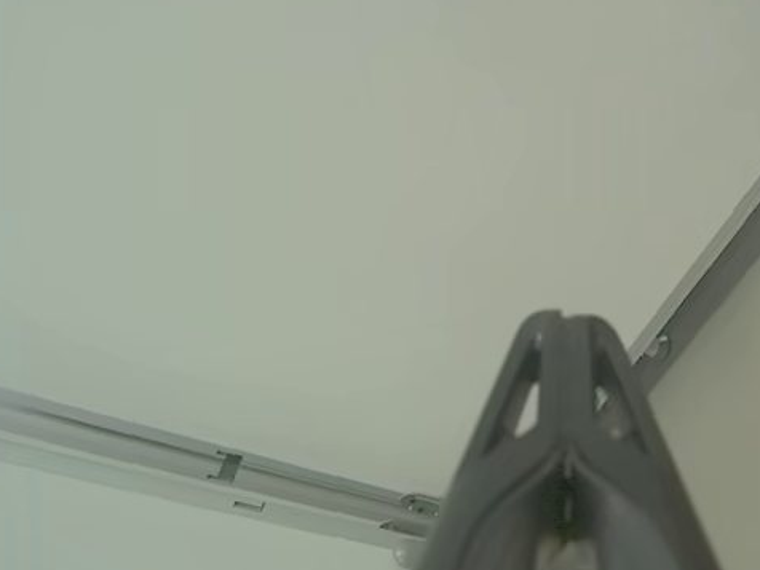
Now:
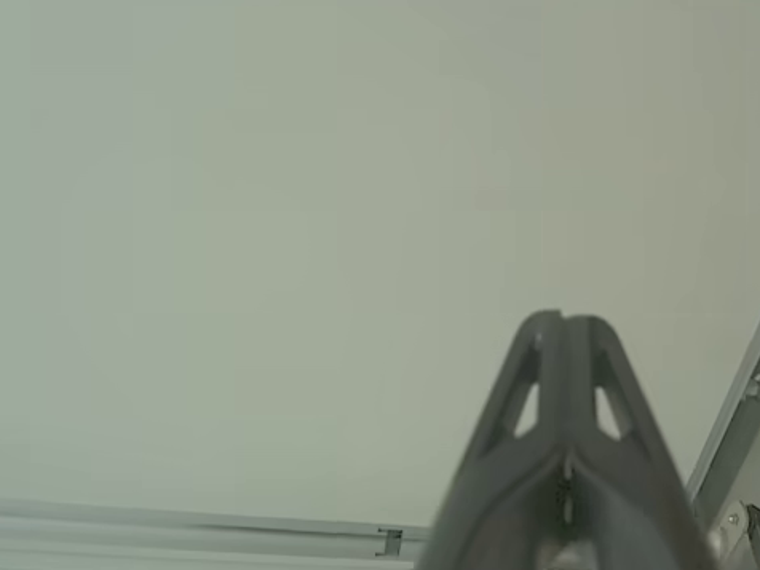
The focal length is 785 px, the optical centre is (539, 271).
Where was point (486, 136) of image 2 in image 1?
[429, 84]
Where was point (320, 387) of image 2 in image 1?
[194, 297]
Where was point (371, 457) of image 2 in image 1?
[230, 380]
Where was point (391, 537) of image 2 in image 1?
[229, 461]
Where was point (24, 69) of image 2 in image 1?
out of view
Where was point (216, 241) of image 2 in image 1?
[119, 120]
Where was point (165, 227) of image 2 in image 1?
[67, 91]
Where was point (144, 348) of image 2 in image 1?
[12, 214]
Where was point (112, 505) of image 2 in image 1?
out of view
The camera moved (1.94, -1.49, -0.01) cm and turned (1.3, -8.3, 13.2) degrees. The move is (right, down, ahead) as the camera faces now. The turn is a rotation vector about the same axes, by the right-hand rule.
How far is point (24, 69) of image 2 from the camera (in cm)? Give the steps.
In image 1: out of view, so can't triangulate
Depth by eye: about 72.3 cm
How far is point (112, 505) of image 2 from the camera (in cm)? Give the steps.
In image 1: out of view, so can't triangulate
Depth by eye: about 105.5 cm
